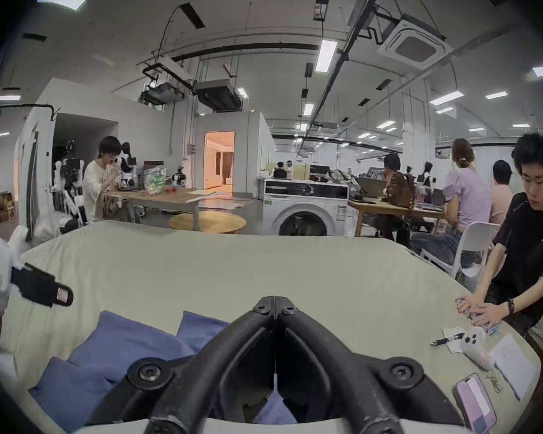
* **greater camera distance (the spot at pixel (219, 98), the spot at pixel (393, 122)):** The spot at pixel (393, 122).
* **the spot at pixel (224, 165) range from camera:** 6.51 meters.
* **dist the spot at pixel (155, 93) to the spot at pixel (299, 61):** 4.79 meters.
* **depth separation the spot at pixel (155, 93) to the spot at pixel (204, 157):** 2.13 meters.
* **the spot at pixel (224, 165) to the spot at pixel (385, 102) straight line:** 7.00 meters.
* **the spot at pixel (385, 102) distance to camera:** 5.41 meters.
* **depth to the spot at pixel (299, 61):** 4.75 meters.
